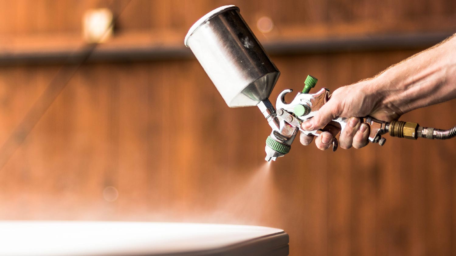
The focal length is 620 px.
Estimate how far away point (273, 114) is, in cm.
90.0
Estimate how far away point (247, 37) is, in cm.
87.6
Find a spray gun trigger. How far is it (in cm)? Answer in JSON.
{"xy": [298, 125], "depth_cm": 89.1}
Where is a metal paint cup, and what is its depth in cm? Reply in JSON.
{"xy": [232, 57], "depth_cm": 86.2}
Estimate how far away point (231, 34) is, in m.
0.866
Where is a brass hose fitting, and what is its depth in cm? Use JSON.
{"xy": [403, 129], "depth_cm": 83.8}
